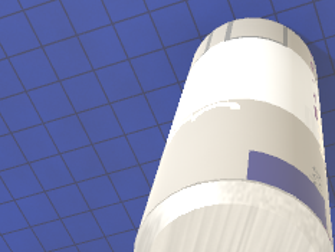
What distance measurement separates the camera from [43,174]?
1.090 feet

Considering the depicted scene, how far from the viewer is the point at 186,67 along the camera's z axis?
0.296 meters

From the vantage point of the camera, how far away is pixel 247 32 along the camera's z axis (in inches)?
10.32

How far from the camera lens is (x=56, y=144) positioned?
0.324m

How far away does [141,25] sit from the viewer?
0.291m

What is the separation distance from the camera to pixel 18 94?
12.39 inches
